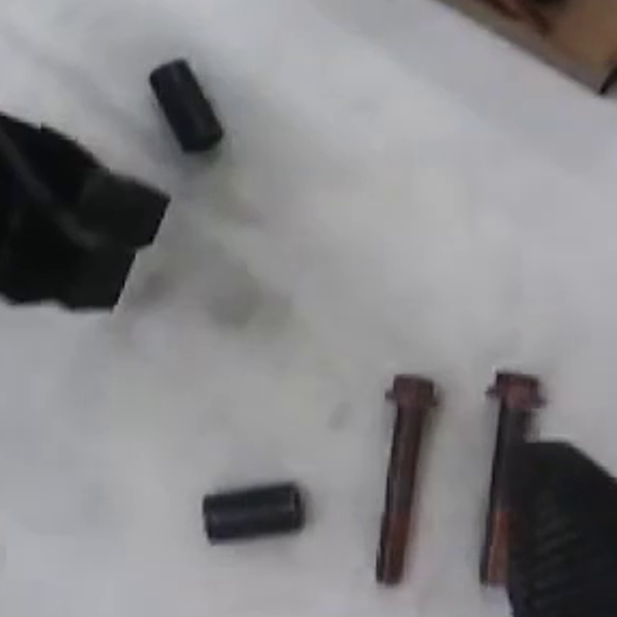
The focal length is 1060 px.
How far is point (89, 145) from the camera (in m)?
0.430
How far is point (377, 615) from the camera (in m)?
0.378
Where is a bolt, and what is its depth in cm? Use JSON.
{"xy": [411, 394], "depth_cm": 37.4}
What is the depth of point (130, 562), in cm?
40.0
